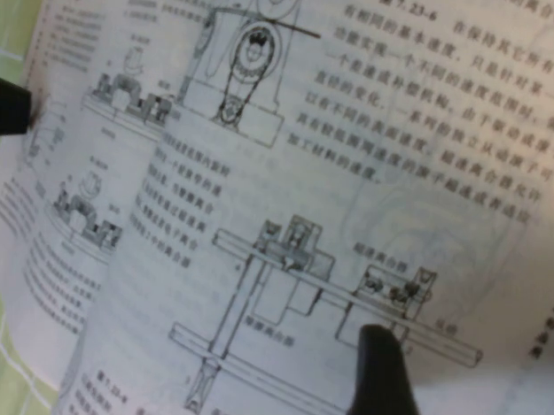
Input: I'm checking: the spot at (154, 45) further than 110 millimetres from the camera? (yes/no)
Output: yes
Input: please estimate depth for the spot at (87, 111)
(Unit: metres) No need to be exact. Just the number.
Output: 0.23
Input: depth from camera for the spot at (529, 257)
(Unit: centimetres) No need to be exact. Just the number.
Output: 13
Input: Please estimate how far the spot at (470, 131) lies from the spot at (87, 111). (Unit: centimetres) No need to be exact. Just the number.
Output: 16
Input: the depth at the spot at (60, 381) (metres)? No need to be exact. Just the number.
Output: 0.22
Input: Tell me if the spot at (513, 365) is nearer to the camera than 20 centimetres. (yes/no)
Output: yes
